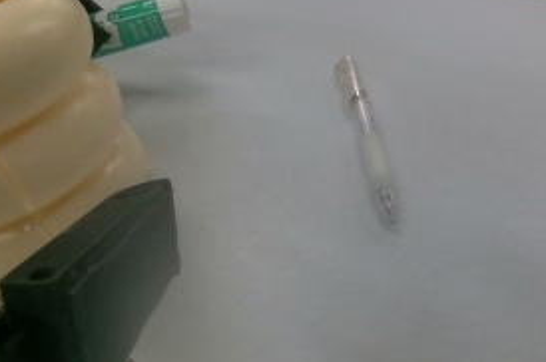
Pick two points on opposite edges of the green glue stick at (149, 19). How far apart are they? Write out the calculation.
Actual size: about 4.7 cm
Opposite edges: (108, 31), (186, 9)
Size in the image = sqrt((186 - 108)^2 + (31 - 9)^2) = 81 px
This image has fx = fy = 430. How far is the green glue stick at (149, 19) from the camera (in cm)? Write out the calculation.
Distance = focal length * actual size / size in the image = 430 * 4.7 / 81 = 25.0 cm
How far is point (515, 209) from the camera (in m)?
0.18
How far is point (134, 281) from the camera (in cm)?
7.2
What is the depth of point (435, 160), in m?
0.21
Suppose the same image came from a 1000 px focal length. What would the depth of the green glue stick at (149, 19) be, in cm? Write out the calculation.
Distance = focal length * actual size / size in the image = 1000 * 4.7 / 81 = 58.0 cm
